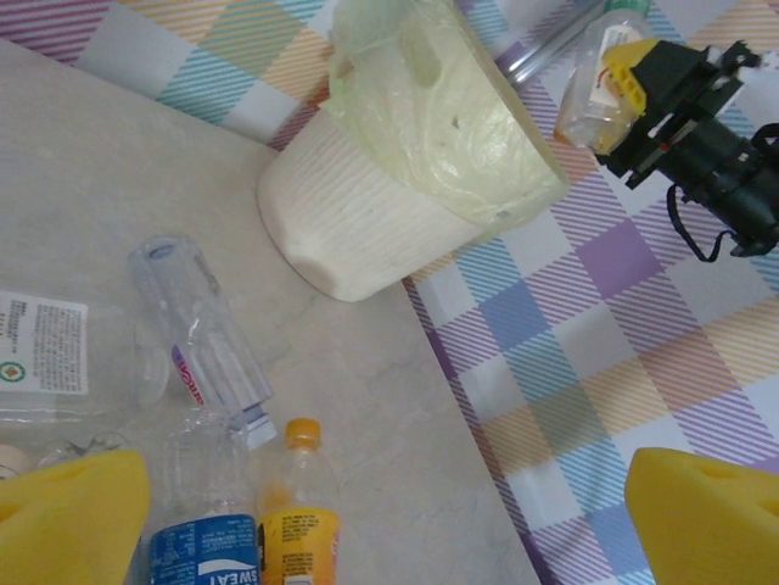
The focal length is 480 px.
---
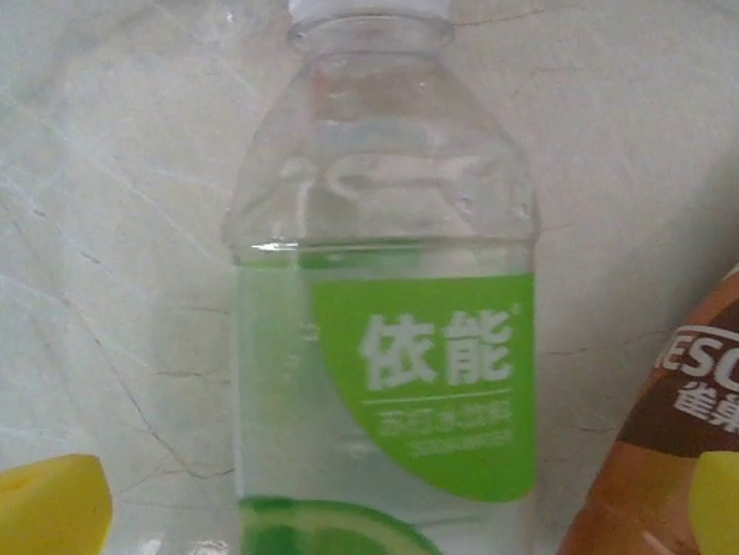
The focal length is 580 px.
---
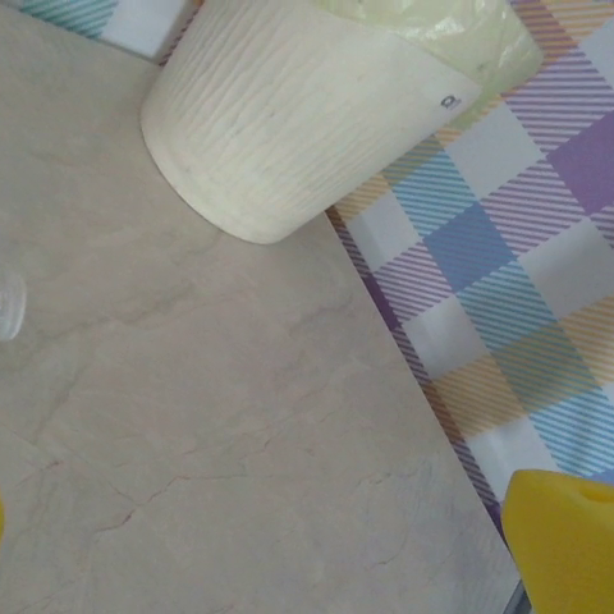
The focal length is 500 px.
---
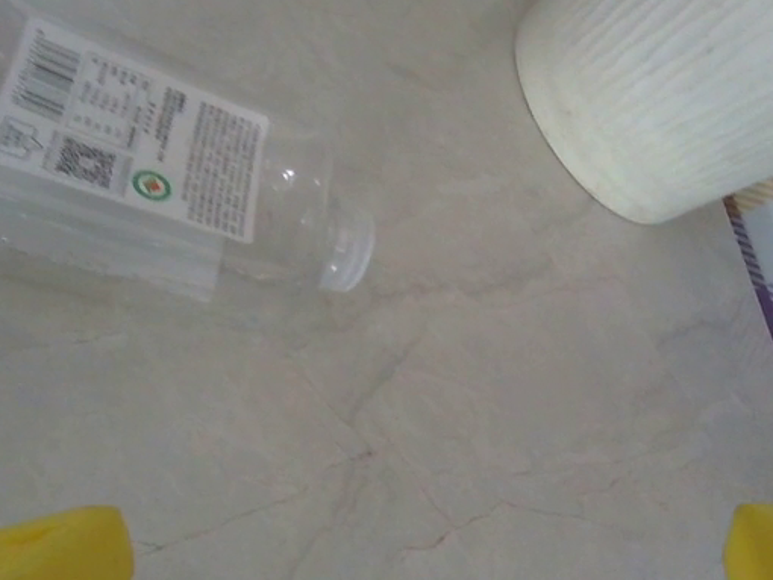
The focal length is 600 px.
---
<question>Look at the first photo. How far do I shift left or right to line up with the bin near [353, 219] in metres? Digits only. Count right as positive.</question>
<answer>-0.031</answer>
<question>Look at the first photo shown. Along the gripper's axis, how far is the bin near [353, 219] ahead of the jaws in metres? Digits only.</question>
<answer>0.430</answer>
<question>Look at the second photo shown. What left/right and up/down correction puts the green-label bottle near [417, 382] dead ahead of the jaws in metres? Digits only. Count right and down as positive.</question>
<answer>[0.003, -0.013]</answer>
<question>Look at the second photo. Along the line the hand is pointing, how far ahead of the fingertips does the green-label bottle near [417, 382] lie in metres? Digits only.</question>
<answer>0.009</answer>
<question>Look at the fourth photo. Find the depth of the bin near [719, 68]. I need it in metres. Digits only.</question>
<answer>0.368</answer>
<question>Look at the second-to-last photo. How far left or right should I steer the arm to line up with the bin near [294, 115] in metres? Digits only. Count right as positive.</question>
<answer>0.040</answer>
